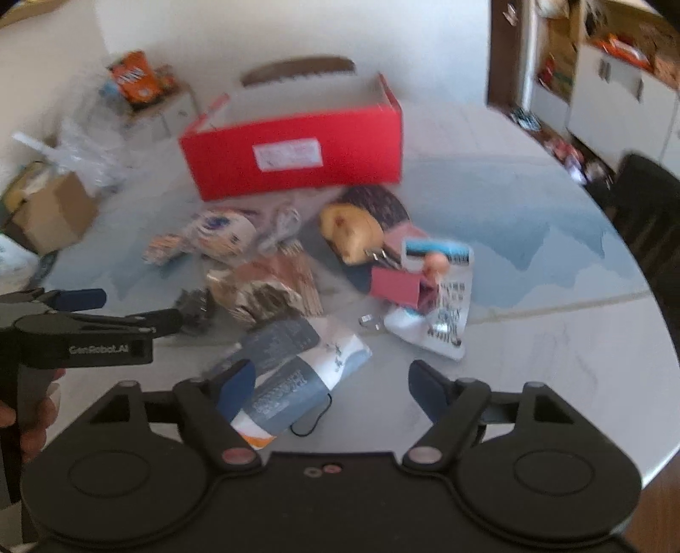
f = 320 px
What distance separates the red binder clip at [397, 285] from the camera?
Roughly 24.5 cm
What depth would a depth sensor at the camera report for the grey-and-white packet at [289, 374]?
Roughly 17.0 cm
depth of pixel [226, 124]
Roughly 48.5 cm
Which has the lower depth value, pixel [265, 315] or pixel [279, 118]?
Pixel [265, 315]
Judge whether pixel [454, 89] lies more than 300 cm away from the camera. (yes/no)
No
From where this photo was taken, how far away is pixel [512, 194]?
Roughly 35.8 cm
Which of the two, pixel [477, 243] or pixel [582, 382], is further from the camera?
Pixel [477, 243]
